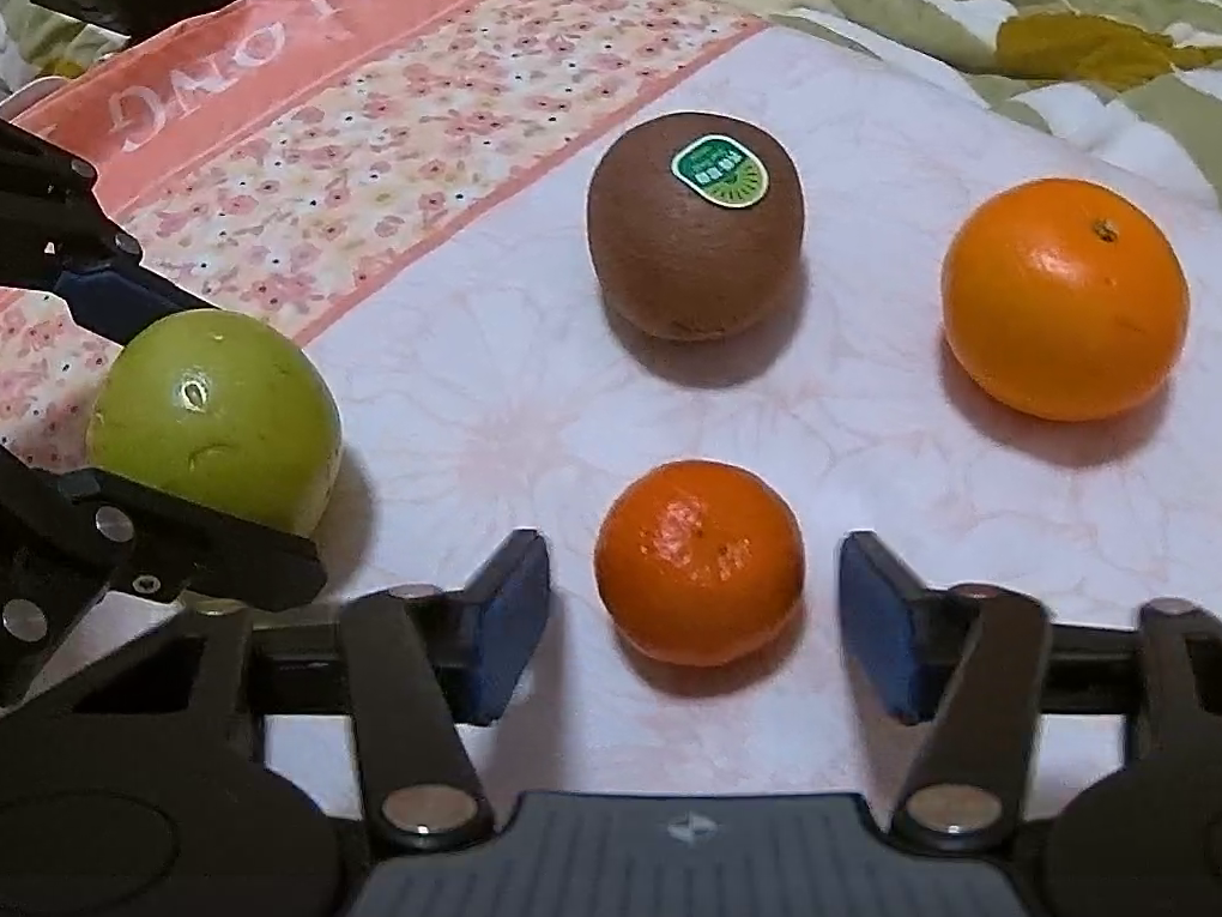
### Thinking about the actual objects, which is larger, the kiwi or the small mandarin?
the kiwi

### If someone slid the small mandarin over to the kiwi, would it travel up or down in the frame?
up

